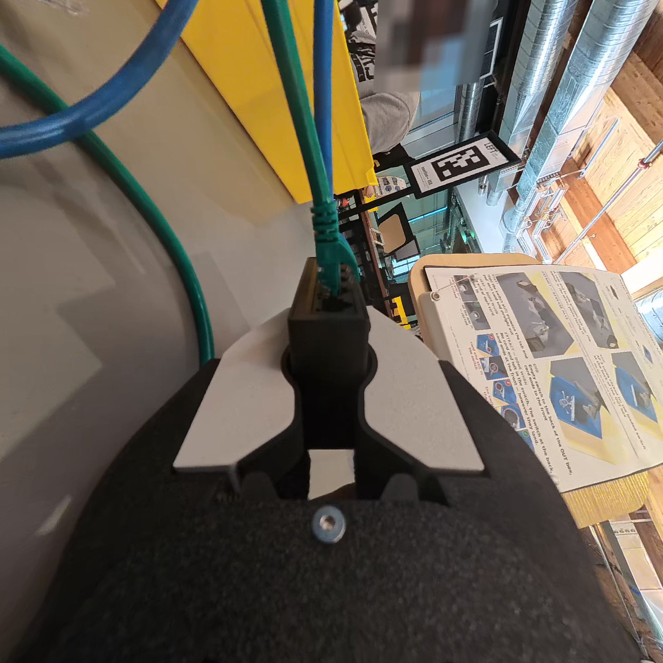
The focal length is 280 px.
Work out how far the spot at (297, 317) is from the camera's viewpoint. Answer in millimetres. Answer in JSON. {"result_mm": 79}
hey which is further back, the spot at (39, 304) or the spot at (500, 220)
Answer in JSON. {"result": "spot at (500, 220)"}
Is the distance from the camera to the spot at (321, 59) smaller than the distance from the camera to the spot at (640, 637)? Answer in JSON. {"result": true}
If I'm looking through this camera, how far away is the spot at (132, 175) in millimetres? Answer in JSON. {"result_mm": 119}
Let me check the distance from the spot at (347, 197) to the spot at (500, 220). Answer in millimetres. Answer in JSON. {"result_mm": 4833}
